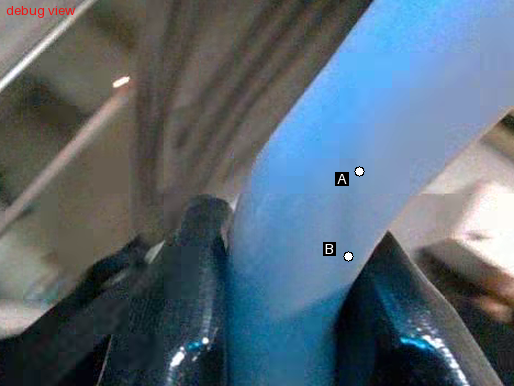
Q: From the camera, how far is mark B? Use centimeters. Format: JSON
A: {"result_cm": 6.4}
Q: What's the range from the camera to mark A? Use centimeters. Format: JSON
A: {"result_cm": 6.0}
